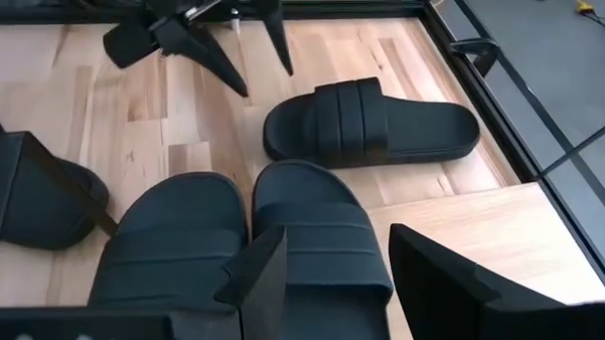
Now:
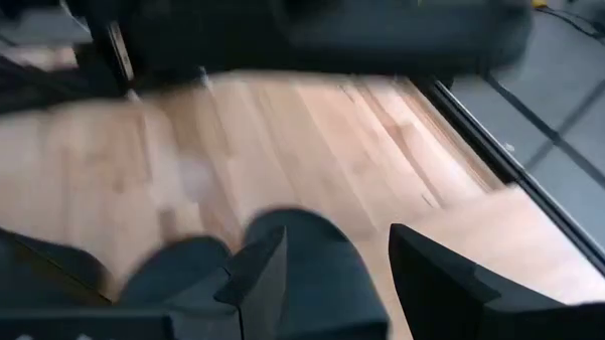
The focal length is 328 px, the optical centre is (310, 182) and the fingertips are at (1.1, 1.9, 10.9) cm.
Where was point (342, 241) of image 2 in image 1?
[353, 205]
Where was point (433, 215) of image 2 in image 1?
[446, 199]
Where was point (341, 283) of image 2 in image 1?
[350, 244]
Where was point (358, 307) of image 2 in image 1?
[364, 270]
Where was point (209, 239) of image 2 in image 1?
[217, 179]
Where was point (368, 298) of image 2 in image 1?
[374, 263]
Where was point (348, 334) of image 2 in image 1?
[349, 293]
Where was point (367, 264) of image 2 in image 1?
[376, 230]
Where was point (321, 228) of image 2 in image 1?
[335, 189]
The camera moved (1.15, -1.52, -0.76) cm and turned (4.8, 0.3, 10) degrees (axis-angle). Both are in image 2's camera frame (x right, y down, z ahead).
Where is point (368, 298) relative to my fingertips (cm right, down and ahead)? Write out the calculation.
Same point in image 1: (374, 263)
Lens distortion: small
Without the rotation = (374, 263) rotated by (-4.8, -0.3, -10) degrees = (389, 280)
Parallax in x = 389 - 368 = 21 px
Pixels from centre = 389 - 310 = 79 px
Depth = (focal length * move right - pixels from centre * move ahead) / parallax = (328 * 1.15 - 79 * (-0.76)) / 21 = (377.2 - (-60.04)) / 21 = 437.24 / 21 = 20.8 cm
Right of the camera = (x - centre x) * depth / focal length = (368 - 310) * 20.8 / 328 = 3.7 cm
Down from the camera = (y - centre y) * depth / focal length = (298 - 182) * 20.8 / 328 = 7.4 cm
From the fingertips = (right, down, depth) - fingertips = (3.7, 7.4, 20.8) - (1.1, 1.9, 10.9) = (2.6, 5.5, 9.9) cm
Between the fingers? no
